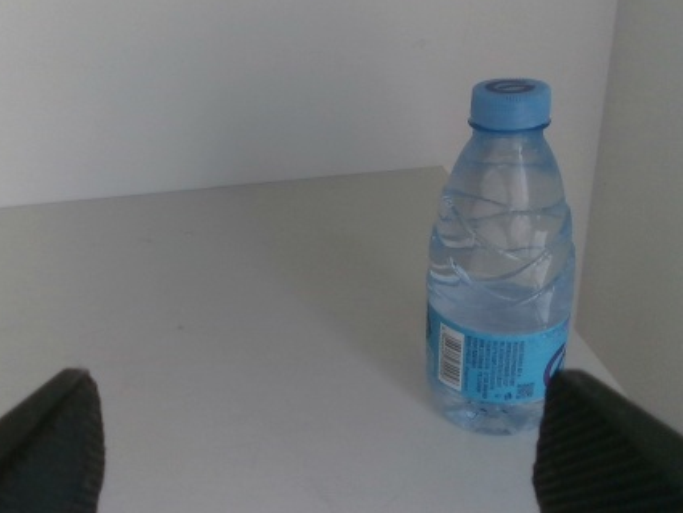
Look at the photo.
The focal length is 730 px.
Q: Exceeds 8 cm in width: the bottle at pixel x=500, y=272? Reply YES or NO.
A: NO
